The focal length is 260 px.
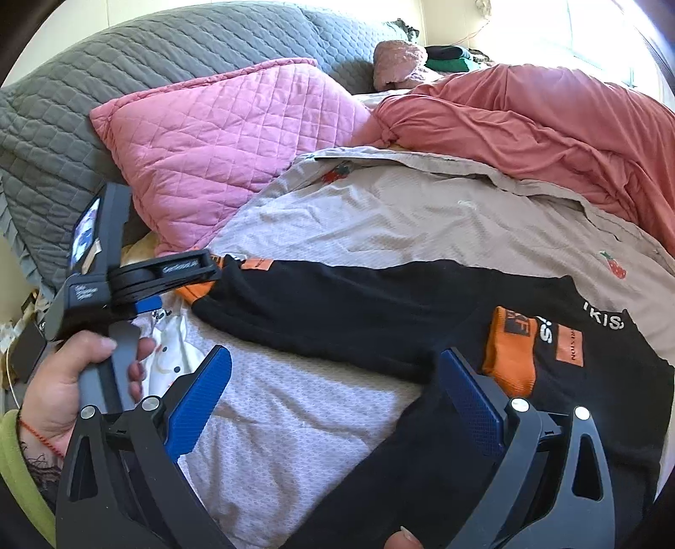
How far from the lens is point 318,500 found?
0.135 metres

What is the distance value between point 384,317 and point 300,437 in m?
0.137

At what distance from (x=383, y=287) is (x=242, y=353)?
0.544 feet

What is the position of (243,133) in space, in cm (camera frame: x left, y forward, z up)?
(19.2, 45.6, 30.1)

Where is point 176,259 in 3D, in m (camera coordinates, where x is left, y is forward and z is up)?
(0.118, 0.167, 0.013)

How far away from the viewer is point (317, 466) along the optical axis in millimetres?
157

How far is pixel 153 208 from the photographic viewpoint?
36.1 cm

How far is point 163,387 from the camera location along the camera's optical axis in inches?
7.86

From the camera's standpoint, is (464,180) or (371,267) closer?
(371,267)

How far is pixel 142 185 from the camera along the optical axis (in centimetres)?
34.8

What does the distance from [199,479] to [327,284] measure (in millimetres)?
244

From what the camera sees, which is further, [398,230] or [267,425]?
[398,230]

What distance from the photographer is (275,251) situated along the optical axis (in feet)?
1.155

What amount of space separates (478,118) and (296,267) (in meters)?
0.523

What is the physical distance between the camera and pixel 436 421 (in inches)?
6.46

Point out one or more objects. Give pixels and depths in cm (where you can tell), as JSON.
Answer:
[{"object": "grey quilt", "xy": [105, 85]}, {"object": "salmon blanket", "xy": [548, 118]}, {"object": "garment", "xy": [379, 312], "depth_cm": 25.4}]

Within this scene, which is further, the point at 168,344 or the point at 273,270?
the point at 273,270

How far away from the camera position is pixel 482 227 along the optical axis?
1.116ft
